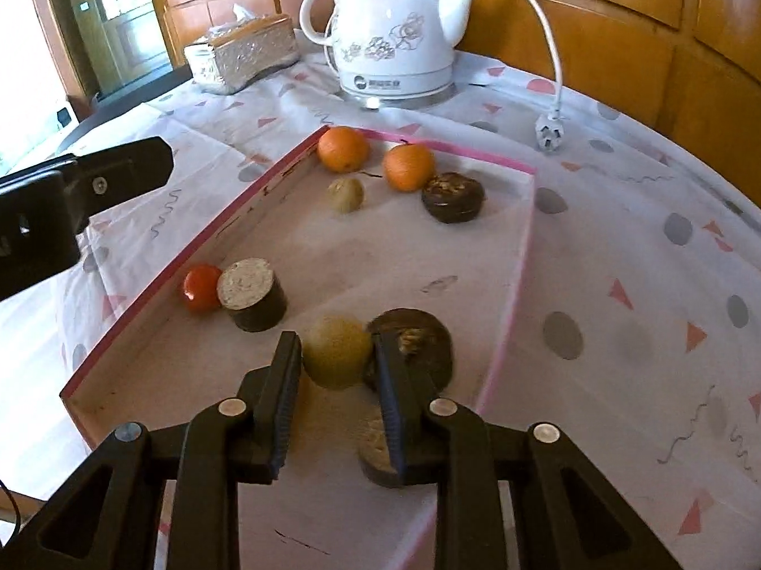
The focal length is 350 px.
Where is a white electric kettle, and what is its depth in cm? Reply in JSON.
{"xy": [390, 41], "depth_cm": 32.0}
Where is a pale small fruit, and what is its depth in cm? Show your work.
Location: (346, 194)
Opposite edges: (342, 177), (351, 213)
Size in pixels = sqrt((351 - 342)**2 + (213 - 177)**2) = 37 px
Real size ~ 2.7 cm
Depth = focal length * real size / size in pixels = 350 * 2.7 / 37 = 25.5 cm
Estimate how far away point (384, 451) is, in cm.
11.8
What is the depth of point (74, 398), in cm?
14.2
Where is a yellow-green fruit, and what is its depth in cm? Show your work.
Location: (336, 358)
Opposite edges: (303, 353), (370, 353)
Size in pixels = 370 - 303 = 67 px
Real size ~ 2.2 cm
Depth = focal length * real size / size in pixels = 350 * 2.2 / 67 = 11.5 cm
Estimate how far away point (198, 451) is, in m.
0.061
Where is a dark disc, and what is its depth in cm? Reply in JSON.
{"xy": [418, 351], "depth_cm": 14.4}
